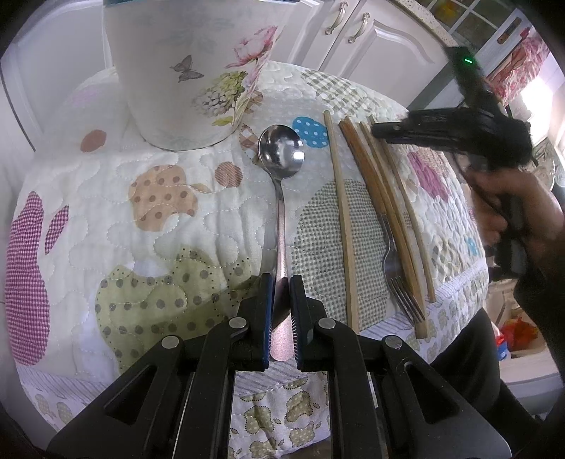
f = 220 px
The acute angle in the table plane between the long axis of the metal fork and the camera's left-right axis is 69°.
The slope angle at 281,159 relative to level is 22°.
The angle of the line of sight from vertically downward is 30°.
